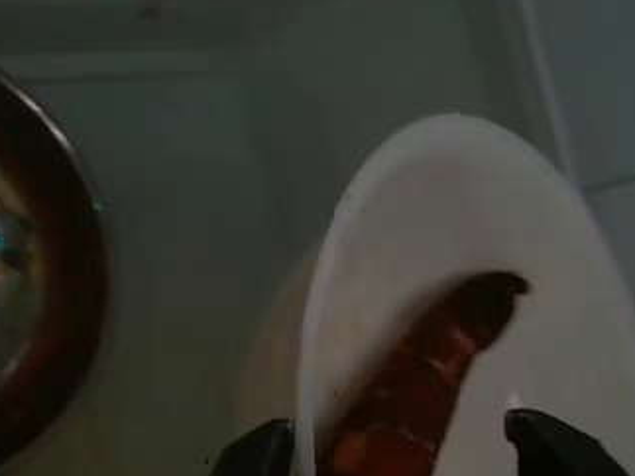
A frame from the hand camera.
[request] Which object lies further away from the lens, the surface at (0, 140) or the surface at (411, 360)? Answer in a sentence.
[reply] Measured from the camera, the farther of the surface at (0, 140) and the surface at (411, 360) is the surface at (0, 140).
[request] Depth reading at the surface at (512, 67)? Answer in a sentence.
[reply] The range from the camera to the surface at (512, 67) is 0.378 m.
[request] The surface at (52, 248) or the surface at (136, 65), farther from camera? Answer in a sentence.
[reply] Ranking the surface at (52, 248) and the surface at (136, 65) by depth, the farther comes out as the surface at (136, 65).
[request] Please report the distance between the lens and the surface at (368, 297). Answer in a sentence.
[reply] The z-distance from the camera to the surface at (368, 297) is 0.185 m.
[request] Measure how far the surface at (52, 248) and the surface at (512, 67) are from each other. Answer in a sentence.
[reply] The vector from the surface at (52, 248) to the surface at (512, 67) has a length of 0.224 m.
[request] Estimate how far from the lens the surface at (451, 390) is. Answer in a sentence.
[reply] Measured from the camera, the surface at (451, 390) is 0.178 m away.
